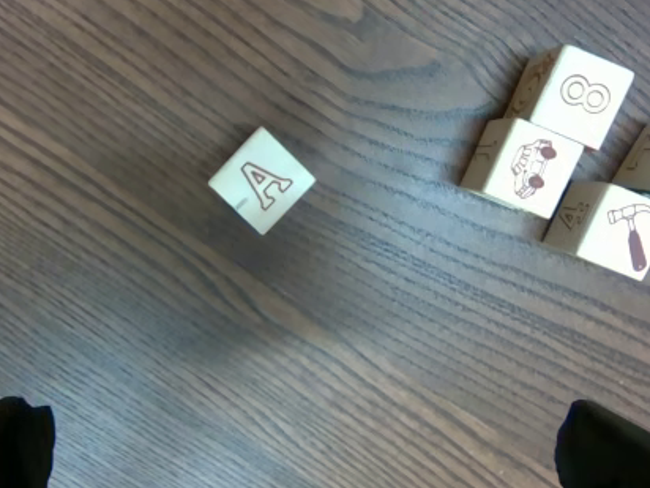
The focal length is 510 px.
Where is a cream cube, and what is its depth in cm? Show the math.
Location: (521, 169)
Edges: (478, 147), (565, 185)
Size in pixels = √((565 − 478)² + (185 − 147)²) = 95 px
Real size ≈ 3.6 cm
Depth = focal length × real size ÷ size in pixels = 510 × 3.6 ÷ 95 = 19.3 cm
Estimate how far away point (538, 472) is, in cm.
25.0
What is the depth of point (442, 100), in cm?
21.7
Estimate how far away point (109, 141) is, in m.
0.220
